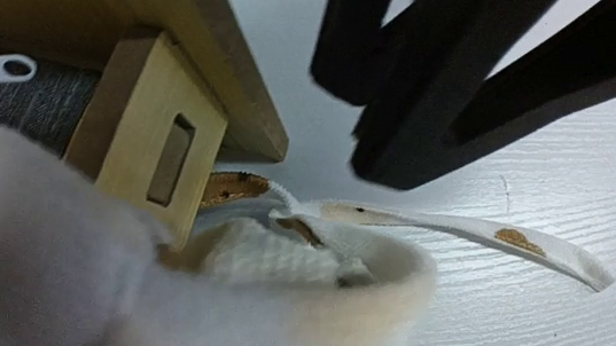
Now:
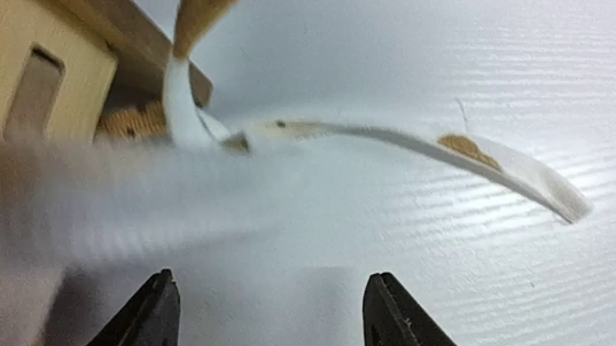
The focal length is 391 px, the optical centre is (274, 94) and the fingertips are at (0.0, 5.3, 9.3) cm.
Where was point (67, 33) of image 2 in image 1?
[199, 100]
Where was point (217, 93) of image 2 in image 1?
[292, 147]
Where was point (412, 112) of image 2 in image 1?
[465, 194]
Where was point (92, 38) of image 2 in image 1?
[215, 103]
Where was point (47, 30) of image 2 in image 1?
[188, 99]
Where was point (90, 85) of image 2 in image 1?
[207, 148]
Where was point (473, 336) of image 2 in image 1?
out of view
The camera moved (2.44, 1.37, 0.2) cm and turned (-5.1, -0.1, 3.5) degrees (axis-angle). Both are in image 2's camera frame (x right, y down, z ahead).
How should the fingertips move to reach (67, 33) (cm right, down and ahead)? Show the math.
Match in image 1: (199, 100)
Lens distortion: too large to triangulate
Depth ≈ 8.2 cm
Right of the camera ≈ -4.8 cm
Down from the camera ≈ -1.4 cm
Offset = (right, down, depth) − fingertips = (-4.8, -1.4, 8.2) − (0.0, 5.3, 9.3) = (-4.8, -6.7, -1.1) cm
Would closing now pinch that exact spot? no
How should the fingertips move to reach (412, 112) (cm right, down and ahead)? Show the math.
Match in image 1: (465, 194)
Lens distortion: too large to triangulate
Depth ≈ 13.7 cm
Right of the camera ≈ 5.0 cm
Down from the camera ≈ 0.7 cm
Offset = (right, down, depth) − fingertips = (5.0, 0.7, 13.7) − (0.0, 5.3, 9.3) = (5.0, -4.6, 4.4) cm
Would closing now pinch that exact spot? no
